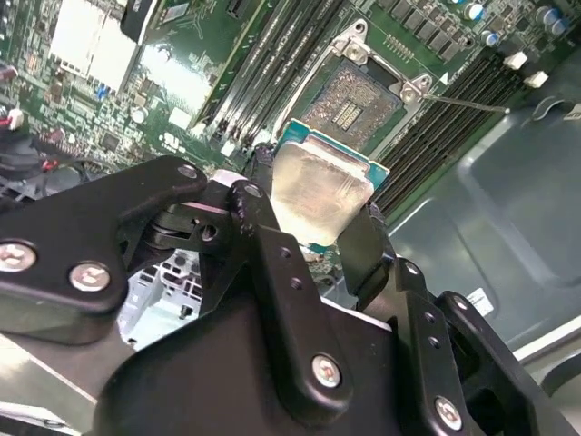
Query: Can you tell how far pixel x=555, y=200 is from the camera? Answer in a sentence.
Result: The depth is 19.2 cm.
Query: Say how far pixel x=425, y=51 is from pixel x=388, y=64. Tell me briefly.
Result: Estimated: 2.4 cm.
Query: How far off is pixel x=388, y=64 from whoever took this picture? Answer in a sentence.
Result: The depth is 22.6 cm.
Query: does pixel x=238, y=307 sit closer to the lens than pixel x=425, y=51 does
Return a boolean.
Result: true
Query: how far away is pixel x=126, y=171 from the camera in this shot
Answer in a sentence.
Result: Its depth is about 9.0 cm.
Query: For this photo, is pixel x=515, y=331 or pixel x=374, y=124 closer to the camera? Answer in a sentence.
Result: Pixel x=515, y=331 sits closer.
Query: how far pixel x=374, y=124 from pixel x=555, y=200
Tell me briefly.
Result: Around 11.5 cm.
